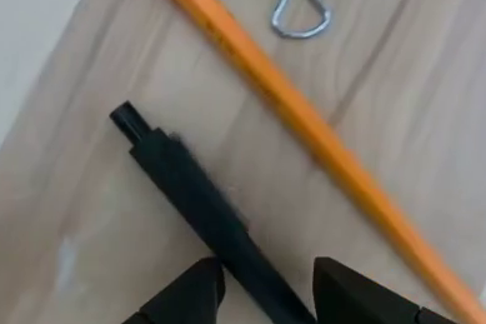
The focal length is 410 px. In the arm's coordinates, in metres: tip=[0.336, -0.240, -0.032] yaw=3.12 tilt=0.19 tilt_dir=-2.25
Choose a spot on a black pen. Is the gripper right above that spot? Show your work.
Black pen: at (219, 223)
Going straight down, the gripper lands at: (259, 272)
Offset right in the image: about -0.011 m
Offset up in the image: about 0.015 m
Image right, in the arm's axes = (cos(yaw), sin(yaw)) = (cos(3.12), sin(3.12)) = (-1.000, 0.022)
Image up, in the arm's axes = (-sin(yaw), cos(yaw)) = (-0.022, -1.000)
Move = offset right * image right + offset up * image up = -0.011 * (-1.000, 0.022) + 0.015 * (-0.022, -1.000) = (0.011, -0.015) m
Target = tip + move = (0.336, -0.240) + (0.011, -0.015) = (0.347, -0.255) m
Length of the move = sqrt(0.011^2 + (-0.015)^2) = 0.019 m
Lined up (within 0.02 m)? 0.019 < 0.02, so yes
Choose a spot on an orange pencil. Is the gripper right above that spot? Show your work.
Orange pencil: at (319, 148)
Going straight down, the gripper lands at: (259, 272)
Offset right in the image: about 0.015 m
Offset up in the image: about 0.032 m
Image right, in the arm's axes = (cos(yaw), sin(yaw)) = (cos(3.12), sin(3.12)) = (-1.000, 0.022)
Image up, in the arm's axes = (-sin(yaw), cos(yaw)) = (-0.022, -1.000)
Move = offset right * image right + offset up * image up = 0.015 * (-1.000, 0.022) + 0.032 * (-0.022, -1.000) = (-0.016, -0.032) m
Target = tip + move = (0.336, -0.240) + (-0.016, -0.032) = (0.320, -0.272) m
Length of the move = sqrt((-0.016)^2 + (-0.032)^2) = 0.036 m
Lined up (within 0.02 m)? 0.036 >= 0.02, so no
